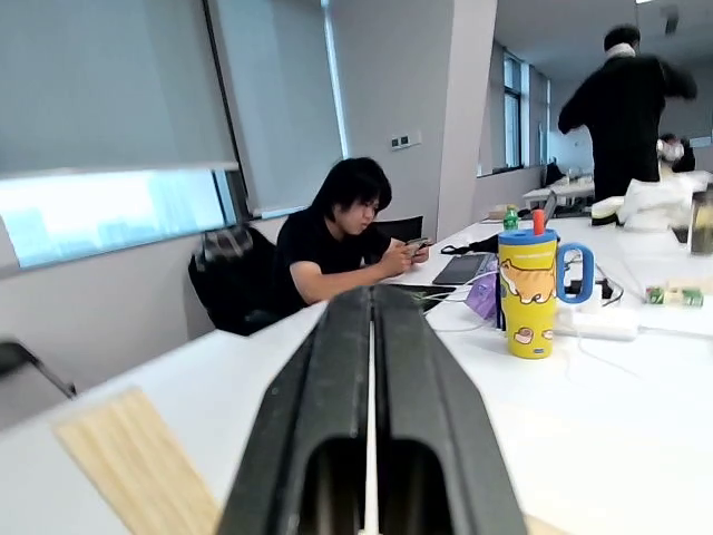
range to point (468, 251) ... 1355 mm
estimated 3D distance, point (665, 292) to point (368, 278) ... 704 mm
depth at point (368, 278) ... 1066 mm
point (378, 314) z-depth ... 78 mm
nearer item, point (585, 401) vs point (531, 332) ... Point (585, 401)
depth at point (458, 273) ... 1088 mm
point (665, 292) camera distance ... 662 mm
